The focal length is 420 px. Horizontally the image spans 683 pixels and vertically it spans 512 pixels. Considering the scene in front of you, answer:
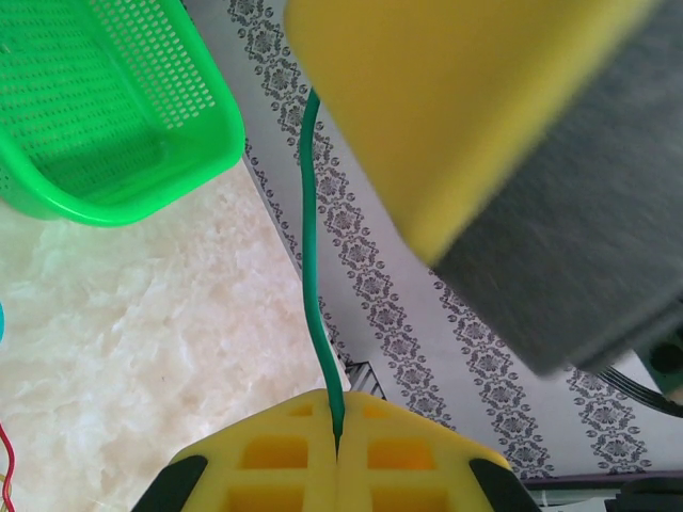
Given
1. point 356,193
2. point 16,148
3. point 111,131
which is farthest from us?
point 356,193

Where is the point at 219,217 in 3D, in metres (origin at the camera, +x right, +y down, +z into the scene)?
(-0.150, -0.055, 0.546)

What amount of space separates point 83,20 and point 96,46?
27mm

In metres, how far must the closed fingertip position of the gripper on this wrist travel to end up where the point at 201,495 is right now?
0.043

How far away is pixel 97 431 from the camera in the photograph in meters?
0.347

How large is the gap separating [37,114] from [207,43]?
0.368 meters

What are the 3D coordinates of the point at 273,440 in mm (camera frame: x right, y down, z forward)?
(-10, 31, 72)

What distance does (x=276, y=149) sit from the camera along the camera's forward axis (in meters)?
0.686

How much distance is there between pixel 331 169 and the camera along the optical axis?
66.2cm

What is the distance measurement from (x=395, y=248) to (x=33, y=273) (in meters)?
0.472

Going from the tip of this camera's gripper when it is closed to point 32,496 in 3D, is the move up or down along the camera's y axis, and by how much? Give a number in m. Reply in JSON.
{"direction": "down", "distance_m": 0.136}

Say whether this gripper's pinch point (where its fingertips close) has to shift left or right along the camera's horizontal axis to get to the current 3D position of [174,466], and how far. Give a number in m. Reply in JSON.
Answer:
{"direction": "left", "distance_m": 0.024}

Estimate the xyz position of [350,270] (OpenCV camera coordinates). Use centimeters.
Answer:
(2.7, 1.8, 70.8)

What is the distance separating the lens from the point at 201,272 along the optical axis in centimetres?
49.4

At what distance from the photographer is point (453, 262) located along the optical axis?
5.2 centimetres

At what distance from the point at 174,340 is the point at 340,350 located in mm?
386

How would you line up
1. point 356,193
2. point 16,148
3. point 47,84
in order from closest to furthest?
point 16,148, point 47,84, point 356,193

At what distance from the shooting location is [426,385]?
72.5 centimetres

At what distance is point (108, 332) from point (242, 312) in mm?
178

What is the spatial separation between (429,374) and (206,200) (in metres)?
0.462

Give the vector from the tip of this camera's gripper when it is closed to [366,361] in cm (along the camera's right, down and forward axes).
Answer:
(5.7, 14.8, 66.1)

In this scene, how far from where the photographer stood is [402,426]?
7.4 cm

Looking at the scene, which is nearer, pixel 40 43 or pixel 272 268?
pixel 40 43

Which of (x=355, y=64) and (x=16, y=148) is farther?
(x=16, y=148)

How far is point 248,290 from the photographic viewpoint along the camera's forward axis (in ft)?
1.809

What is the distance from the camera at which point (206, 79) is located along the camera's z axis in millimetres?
462
